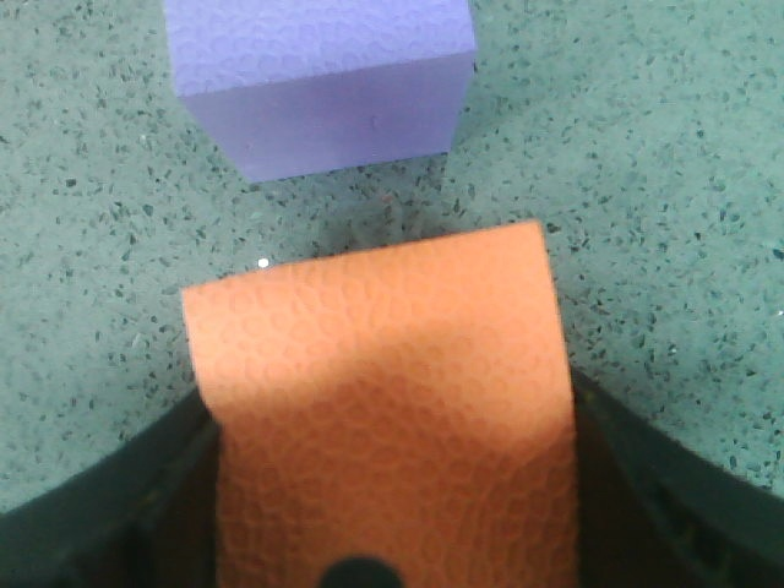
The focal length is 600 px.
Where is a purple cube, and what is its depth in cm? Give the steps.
Location: (303, 86)
Edge pixels: (175, 90), (464, 90)
Apparent size = 464 − 175 = 289 px
True size ≈ 6.1 cm
Depth = focal length × true size / apparent size = 600 × 6.1 / 289 = 12.7 cm
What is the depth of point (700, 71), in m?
0.180
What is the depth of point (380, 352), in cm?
9.7
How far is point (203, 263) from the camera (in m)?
0.173
